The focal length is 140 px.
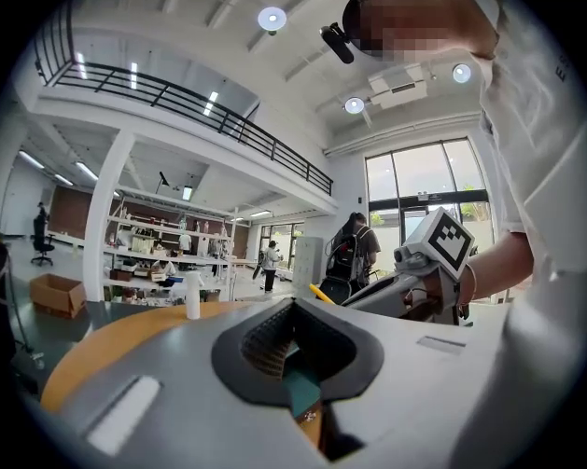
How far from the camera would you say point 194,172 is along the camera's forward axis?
264.2 centimetres

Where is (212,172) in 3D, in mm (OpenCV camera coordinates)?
(-1683, -1271, 2542)

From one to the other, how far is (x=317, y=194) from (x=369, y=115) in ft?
10.913

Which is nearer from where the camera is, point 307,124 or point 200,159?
point 200,159

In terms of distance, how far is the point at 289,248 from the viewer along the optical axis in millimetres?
5843

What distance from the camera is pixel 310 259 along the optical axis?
4.582 m

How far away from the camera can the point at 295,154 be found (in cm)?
347.8

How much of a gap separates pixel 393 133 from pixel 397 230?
2.912 metres

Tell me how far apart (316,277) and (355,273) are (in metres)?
3.615

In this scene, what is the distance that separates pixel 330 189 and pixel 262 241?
11.745ft

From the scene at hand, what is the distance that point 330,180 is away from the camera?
15.383 ft

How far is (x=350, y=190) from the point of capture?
14.178 feet

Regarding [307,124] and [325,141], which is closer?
[307,124]

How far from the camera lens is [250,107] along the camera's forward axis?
3.166 metres

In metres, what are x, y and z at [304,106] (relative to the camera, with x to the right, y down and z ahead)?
(0.359, -4.148, 3.603)

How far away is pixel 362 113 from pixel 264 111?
9.350ft

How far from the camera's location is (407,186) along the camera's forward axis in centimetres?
330.3

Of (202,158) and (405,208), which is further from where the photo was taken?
(405,208)

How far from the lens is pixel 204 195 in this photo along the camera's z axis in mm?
3781

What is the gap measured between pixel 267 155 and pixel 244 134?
66.4cm

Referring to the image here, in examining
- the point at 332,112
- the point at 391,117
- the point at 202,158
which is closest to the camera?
the point at 202,158

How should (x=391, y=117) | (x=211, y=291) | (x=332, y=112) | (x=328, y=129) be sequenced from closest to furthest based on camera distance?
(x=211, y=291) < (x=391, y=117) < (x=332, y=112) < (x=328, y=129)

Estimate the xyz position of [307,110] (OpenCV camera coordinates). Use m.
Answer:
(0.457, -4.086, 3.709)
